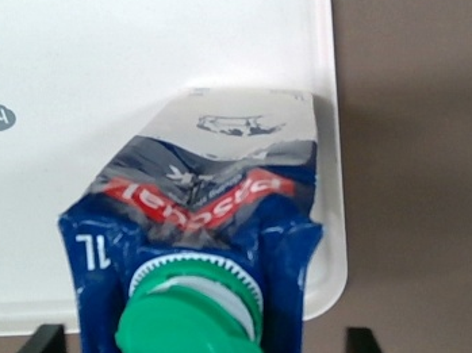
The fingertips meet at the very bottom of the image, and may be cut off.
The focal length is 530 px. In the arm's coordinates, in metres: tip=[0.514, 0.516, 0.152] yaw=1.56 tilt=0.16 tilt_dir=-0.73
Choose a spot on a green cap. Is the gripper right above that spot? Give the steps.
Green cap: pixel (191, 348)
Spot straight below the gripper: (211, 345)
Error right in the picture ≈ 0.003 m
Error up in the picture ≈ 0.025 m
Picture right, in the arm's axes = (cos(yaw), sin(yaw)) = (cos(1.56), sin(1.56)) = (0.011, 1.000)
Picture up, in the arm's axes = (-sin(yaw), cos(yaw)) = (-1.000, 0.011)
Move = error right × picture right + error up × picture up = 0.003 × (0.011, 1.000) + 0.025 × (-1.000, 0.011) = (-0.025, 0.003) m
New position = tip + move = (0.514, 0.516) + (-0.025, 0.003) = (0.489, 0.519) m
Distance to move = √((-0.025)² + 0.003²) = 0.025 m
Lined up (within 0.02 m)? 0.025 ≥ 0.02, so no
